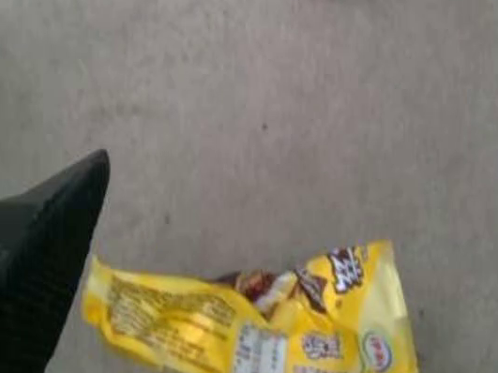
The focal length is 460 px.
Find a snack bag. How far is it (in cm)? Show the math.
Pixel: (310, 340)
Edge pixels: (119, 350), (411, 334)
Size in the image = sqrt((411 - 119)^2 + (350 - 334)^2) = 292 px
Actual size ≈ 16.5 cm
Depth = focal length * actual size / size in the image = 460 * 16.5 / 292 = 26.0 cm
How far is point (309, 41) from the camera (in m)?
0.344
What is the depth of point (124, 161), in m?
0.299
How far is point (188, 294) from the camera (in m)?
0.258
